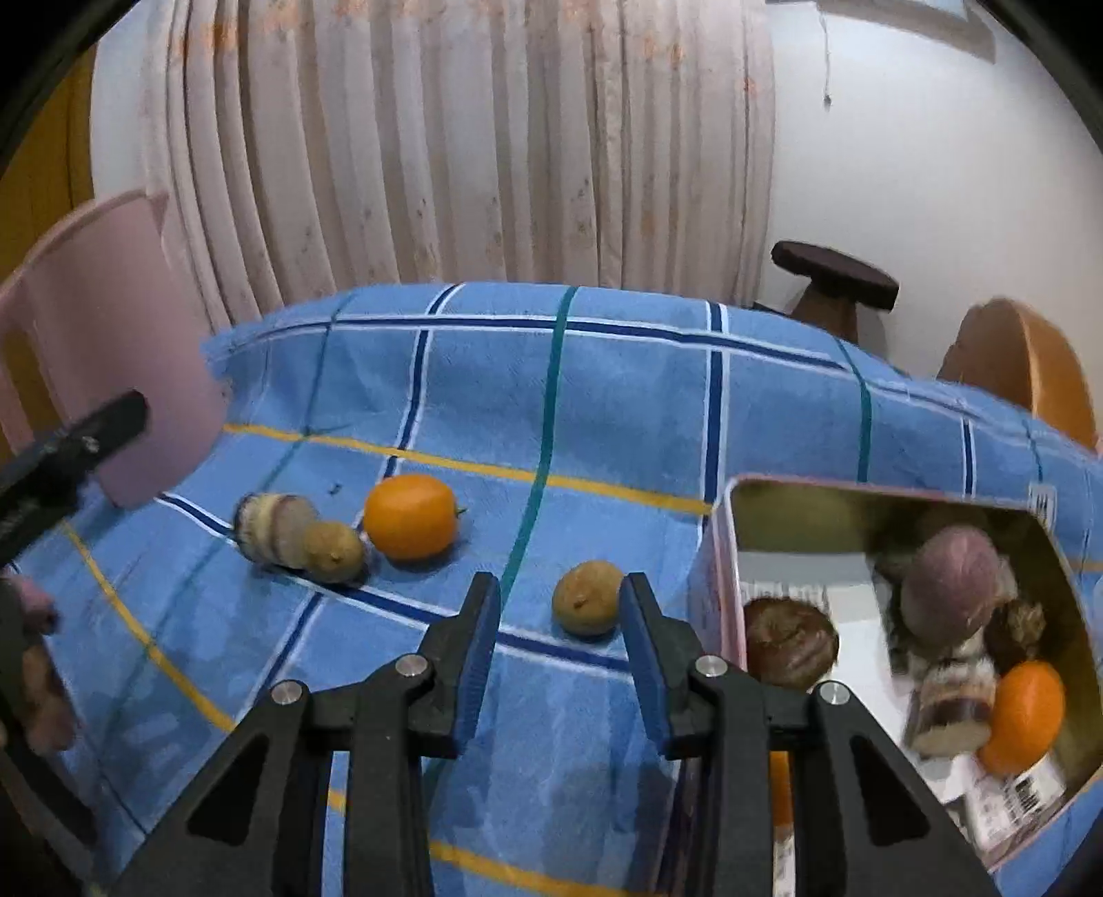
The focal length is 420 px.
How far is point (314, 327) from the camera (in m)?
0.243
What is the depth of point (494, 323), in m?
0.213
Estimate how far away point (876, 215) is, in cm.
135.2
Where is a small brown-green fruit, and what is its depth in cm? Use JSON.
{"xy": [584, 602], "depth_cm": 13.4}
